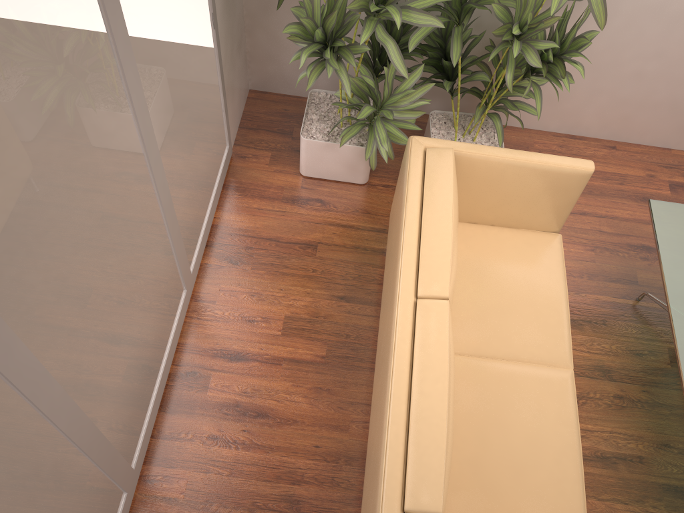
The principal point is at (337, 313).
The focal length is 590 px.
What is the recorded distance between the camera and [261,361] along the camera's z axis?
297cm

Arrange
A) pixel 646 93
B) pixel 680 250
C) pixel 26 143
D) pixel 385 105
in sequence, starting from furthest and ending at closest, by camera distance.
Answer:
pixel 646 93
pixel 385 105
pixel 680 250
pixel 26 143

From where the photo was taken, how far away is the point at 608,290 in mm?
3333

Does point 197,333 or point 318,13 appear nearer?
point 318,13

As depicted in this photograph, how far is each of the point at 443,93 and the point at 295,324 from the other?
1.86 metres

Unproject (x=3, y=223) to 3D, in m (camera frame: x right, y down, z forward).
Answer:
(-0.76, -0.21, 1.34)

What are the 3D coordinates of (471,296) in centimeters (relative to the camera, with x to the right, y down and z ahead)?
(63, -8, 275)

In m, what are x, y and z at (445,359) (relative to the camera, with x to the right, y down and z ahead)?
(0.38, 0.16, 2.11)

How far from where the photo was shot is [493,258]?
9.41 ft

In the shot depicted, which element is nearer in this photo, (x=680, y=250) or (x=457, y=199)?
(x=457, y=199)

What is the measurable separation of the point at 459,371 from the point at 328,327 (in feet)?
2.61

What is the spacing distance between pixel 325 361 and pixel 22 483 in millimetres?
1622

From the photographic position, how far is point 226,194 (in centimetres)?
348

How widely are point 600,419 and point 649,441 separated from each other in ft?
0.82

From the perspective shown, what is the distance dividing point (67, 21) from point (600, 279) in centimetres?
293

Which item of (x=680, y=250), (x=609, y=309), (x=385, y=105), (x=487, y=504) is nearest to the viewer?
(x=487, y=504)

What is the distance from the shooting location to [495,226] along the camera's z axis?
9.82 feet

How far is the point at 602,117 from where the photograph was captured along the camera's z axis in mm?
3790

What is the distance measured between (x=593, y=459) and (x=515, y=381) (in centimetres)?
68

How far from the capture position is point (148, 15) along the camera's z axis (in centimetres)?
201

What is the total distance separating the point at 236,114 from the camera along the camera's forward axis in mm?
3653

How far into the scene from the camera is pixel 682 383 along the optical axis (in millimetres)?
2451

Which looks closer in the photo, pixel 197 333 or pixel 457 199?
pixel 457 199
